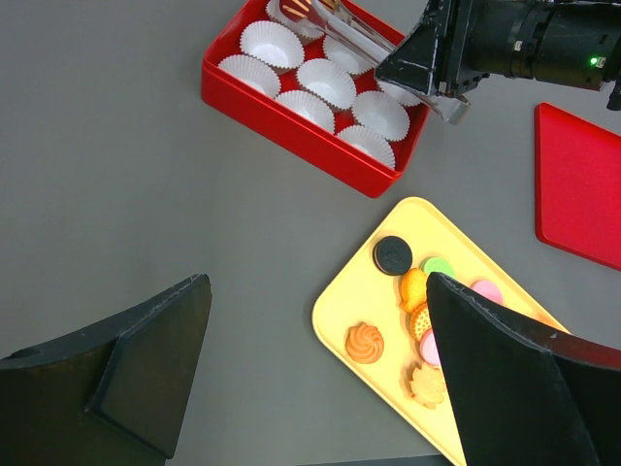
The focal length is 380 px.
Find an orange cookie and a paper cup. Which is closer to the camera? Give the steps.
Orange cookie: pixel (414, 281), depth ~ 41.9 cm
Paper cup: pixel (378, 112), depth ~ 48.7 cm
Depths: 41.9 < 48.7
Answer: orange cookie
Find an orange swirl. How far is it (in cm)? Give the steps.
Pixel: (365, 340)
Edges: (346, 339), (383, 348)
Apparent size = sqrt((383 - 346)**2 + (348 - 339)**2) = 38 px
Actual size ~ 4.0 cm
Distance = focal length * actual size / apparent size = 380 * 4.0 / 38 = 40.0 cm
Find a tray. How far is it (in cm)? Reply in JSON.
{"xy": [363, 295], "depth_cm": 41.6}
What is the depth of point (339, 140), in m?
0.403
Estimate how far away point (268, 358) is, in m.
0.370
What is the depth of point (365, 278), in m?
0.424
